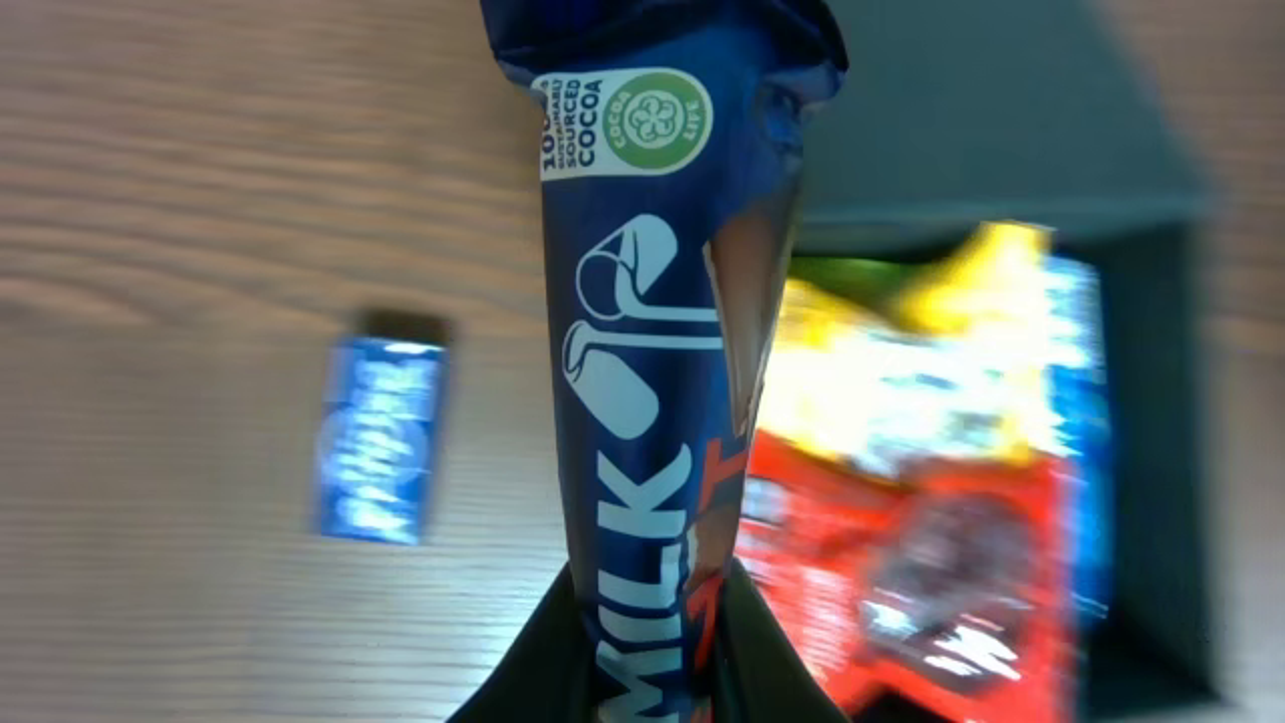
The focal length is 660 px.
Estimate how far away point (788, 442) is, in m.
0.238
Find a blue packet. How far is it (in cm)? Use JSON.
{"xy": [386, 372], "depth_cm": 24.3}
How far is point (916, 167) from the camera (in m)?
0.221
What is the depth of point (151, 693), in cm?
25.4
